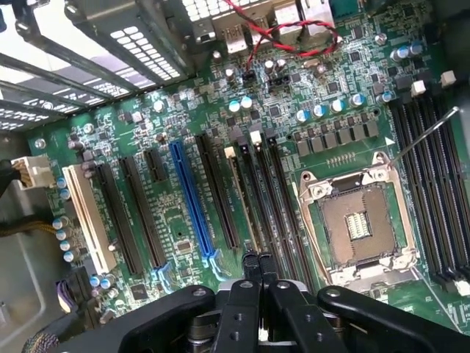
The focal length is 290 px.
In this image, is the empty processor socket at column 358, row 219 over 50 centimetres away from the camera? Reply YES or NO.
NO.

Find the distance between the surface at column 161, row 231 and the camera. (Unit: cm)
Roughly 23 centimetres.

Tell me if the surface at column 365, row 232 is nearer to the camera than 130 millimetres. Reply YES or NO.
NO.

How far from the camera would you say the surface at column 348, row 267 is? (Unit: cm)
Roughly 22 centimetres.

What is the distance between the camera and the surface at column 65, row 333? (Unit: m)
Roughly 0.17 metres.

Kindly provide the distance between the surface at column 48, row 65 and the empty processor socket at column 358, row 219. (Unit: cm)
Roughly 22 centimetres.

